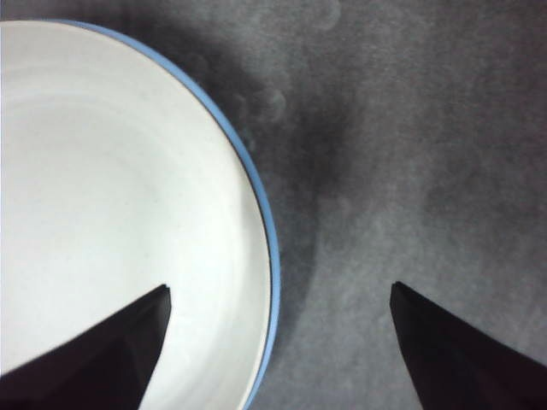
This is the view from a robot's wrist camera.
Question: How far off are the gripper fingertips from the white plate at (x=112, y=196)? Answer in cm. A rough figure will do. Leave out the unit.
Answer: 10

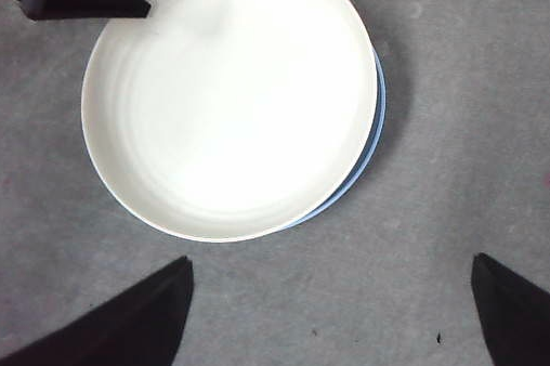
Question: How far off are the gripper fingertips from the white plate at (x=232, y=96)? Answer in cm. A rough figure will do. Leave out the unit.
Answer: 27

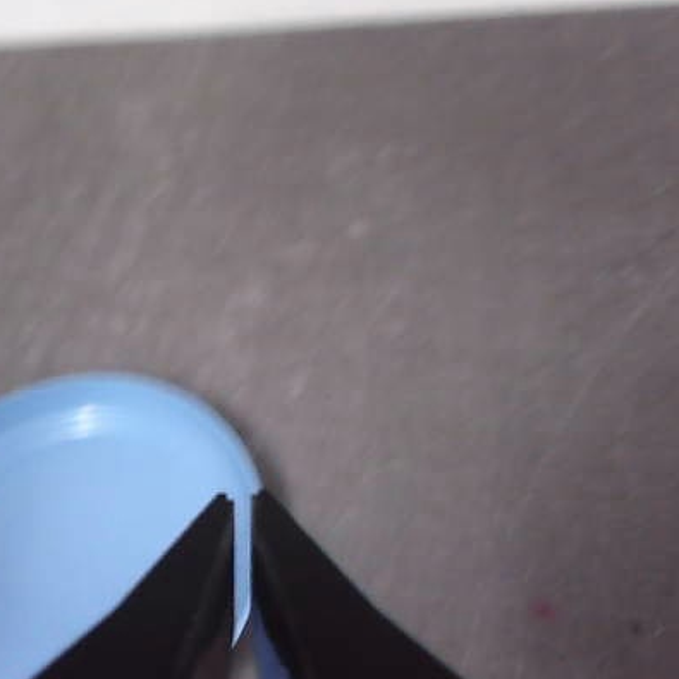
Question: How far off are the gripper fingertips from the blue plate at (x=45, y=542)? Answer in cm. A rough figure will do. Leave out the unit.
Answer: 29

